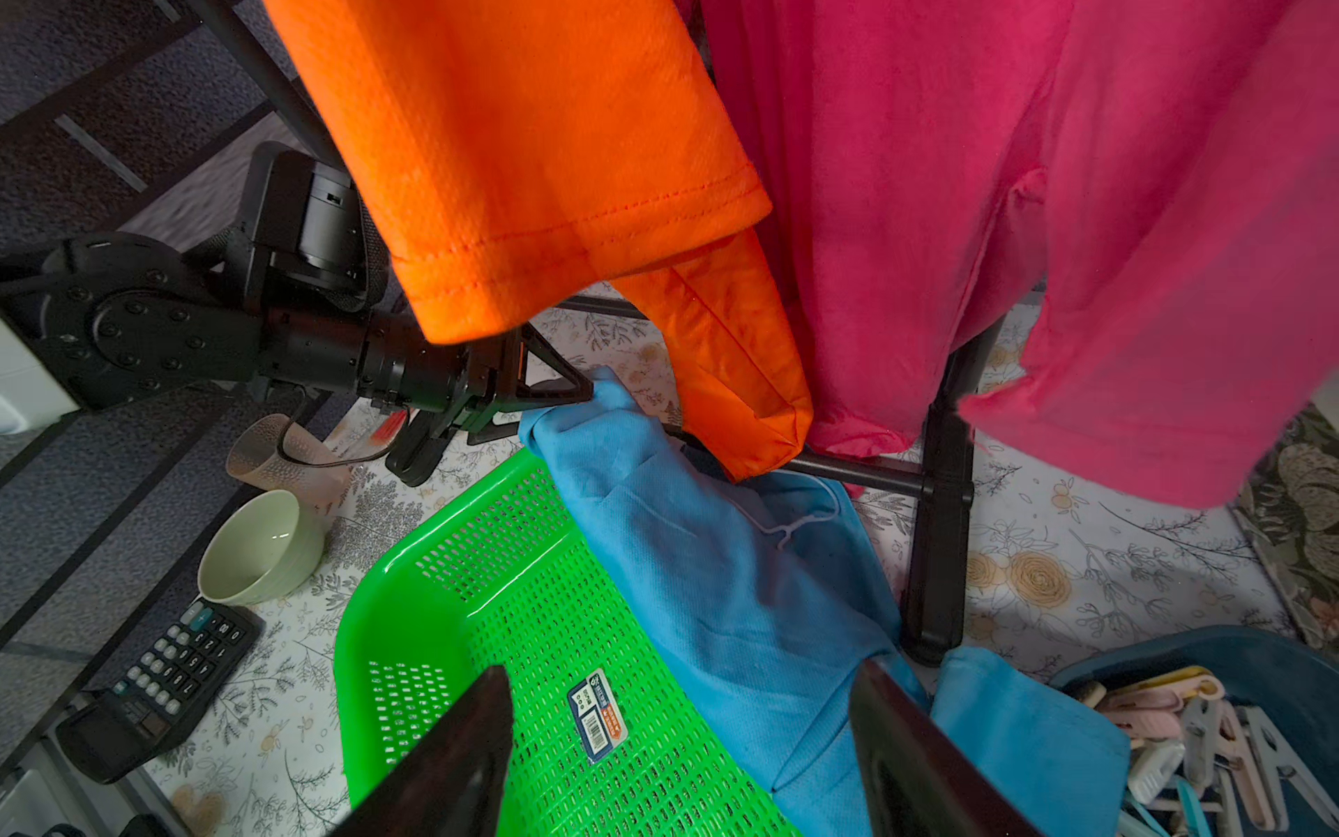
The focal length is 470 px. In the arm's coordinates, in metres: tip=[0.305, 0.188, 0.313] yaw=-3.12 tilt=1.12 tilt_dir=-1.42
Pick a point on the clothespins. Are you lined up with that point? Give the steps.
Clothespins: pixel (1194, 731)
Where the gripper would land if it went straight down: (772, 756)
Offset right in the image ≈ 0.236 m
Offset up in the image ≈ 0.013 m
Image right, in the arm's axes = (cos(yaw), sin(yaw)) = (cos(-3.12), sin(-3.12)) = (-1.000, -0.022)
Image up, in the arm's axes = (-sin(yaw), cos(yaw)) = (0.022, -1.000)
Move = offset right × image right + offset up × image up = 0.236 × (-1.000, -0.022) + 0.013 × (0.022, -1.000) = (-0.236, -0.018) m
New position = tip + move = (0.305, 0.188) + (-0.236, -0.018) = (0.069, 0.170) m
Length of the move = √((-0.236)² + (-0.018)²) = 0.237 m
Lined up (within 0.02 m)? 0.237 ≥ 0.02, so no
